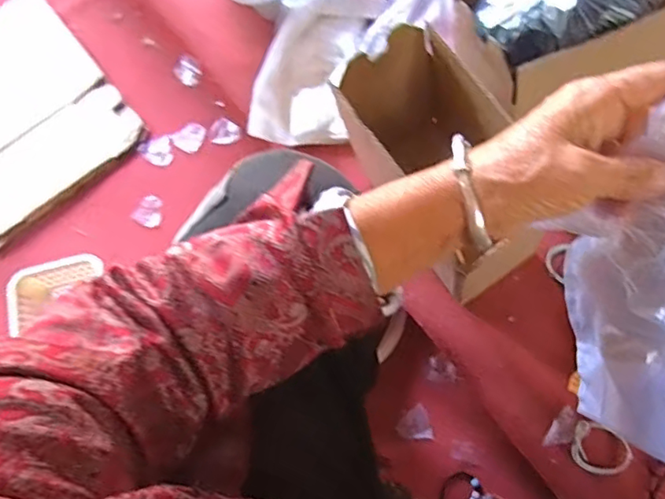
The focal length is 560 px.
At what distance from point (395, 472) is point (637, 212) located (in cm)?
56.3

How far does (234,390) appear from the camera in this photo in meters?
0.315

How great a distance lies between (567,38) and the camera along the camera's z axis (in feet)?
1.498

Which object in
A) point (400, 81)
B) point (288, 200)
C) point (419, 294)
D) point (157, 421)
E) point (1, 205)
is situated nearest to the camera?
point (157, 421)

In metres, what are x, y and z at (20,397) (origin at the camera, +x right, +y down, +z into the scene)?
(-0.110, 0.056, 0.232)

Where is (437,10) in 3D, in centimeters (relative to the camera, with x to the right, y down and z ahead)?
(12.6, -27.7, 65.6)

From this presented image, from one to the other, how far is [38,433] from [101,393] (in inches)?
1.39

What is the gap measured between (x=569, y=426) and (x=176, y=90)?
0.803m

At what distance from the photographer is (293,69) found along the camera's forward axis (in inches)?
28.30

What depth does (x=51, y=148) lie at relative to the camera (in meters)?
1.025

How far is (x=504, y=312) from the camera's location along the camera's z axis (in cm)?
58.3

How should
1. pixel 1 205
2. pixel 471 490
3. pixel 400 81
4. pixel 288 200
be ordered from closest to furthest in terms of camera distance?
1. pixel 288 200
2. pixel 400 81
3. pixel 471 490
4. pixel 1 205

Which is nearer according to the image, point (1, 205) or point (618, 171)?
point (618, 171)

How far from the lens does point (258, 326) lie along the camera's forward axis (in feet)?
0.979

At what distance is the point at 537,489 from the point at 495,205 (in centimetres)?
54.7

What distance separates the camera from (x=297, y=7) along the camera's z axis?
0.687 meters

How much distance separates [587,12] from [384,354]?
487 millimetres

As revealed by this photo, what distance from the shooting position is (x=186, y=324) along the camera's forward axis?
0.991 ft

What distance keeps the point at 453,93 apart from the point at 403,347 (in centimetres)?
36.5

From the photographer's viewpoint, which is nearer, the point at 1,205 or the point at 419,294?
the point at 419,294

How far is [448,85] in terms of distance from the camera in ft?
1.809

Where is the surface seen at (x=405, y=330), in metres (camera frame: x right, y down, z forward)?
(0.106, 0.114, 0.774)
